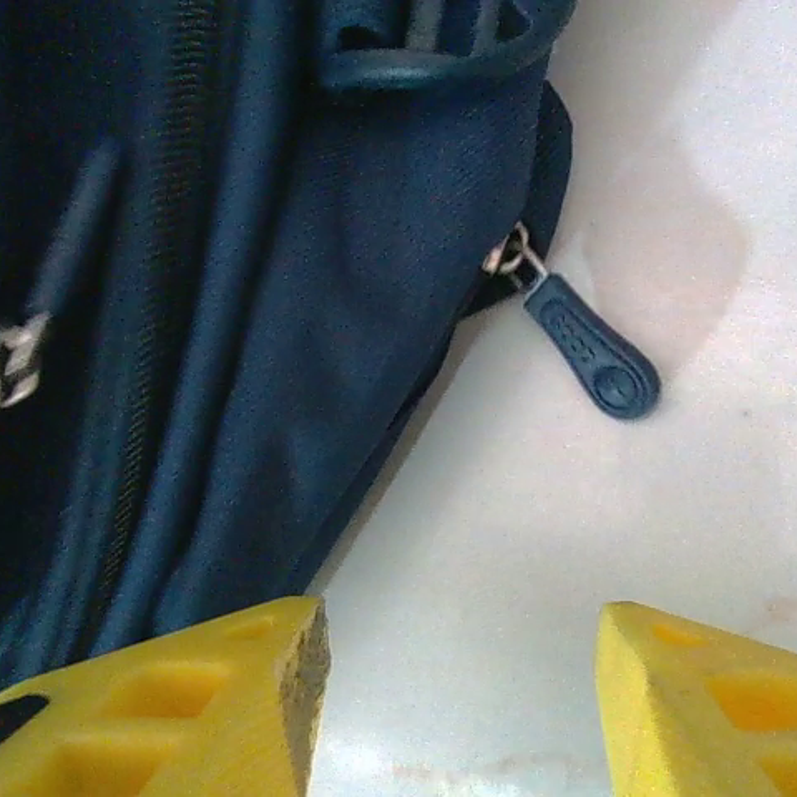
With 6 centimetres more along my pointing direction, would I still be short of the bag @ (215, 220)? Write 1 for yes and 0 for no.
0
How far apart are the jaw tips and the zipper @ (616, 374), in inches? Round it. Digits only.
2
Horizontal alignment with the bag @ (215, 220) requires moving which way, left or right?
left
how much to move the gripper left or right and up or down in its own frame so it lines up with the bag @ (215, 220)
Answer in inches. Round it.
left by 2; up by 2
